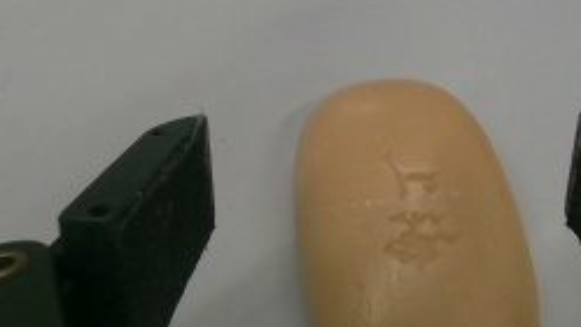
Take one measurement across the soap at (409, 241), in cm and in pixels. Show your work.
Real size: about 5.5 cm
Endpoints: (298, 254), (521, 229)
Size in the image = sqrt((521 - 298)^2 + (254 - 229)^2) = 224 px
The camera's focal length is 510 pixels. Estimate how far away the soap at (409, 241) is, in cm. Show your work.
Distance = focal length * real size / size in the image = 510 * 5.5 / 224 = 12.5 cm
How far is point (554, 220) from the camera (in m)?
0.148
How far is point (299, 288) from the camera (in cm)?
13.7
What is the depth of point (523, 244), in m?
0.125
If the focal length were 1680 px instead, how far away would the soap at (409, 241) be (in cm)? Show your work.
Distance = focal length * real size / size in the image = 1680 * 5.5 / 224 = 41.2 cm
